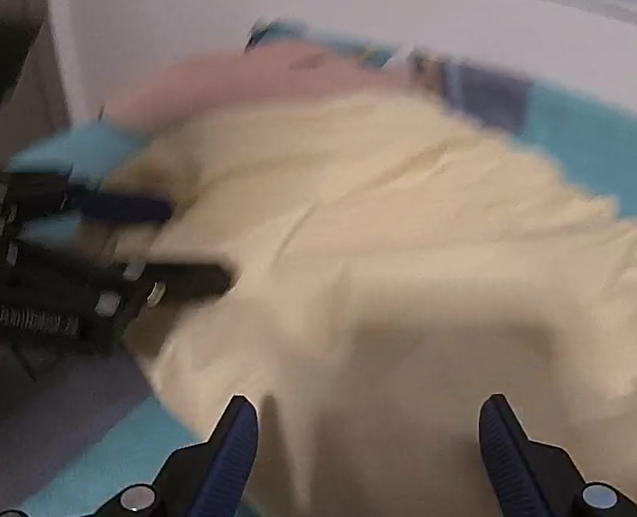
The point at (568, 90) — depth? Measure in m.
about 0.406 m

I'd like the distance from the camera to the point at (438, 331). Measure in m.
about 0.175 m

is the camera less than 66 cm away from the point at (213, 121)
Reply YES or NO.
YES

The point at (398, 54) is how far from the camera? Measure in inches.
about 20.6 in

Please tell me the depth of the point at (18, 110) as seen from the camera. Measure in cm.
about 119.7 cm

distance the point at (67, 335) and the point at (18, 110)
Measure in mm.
about 1435 mm

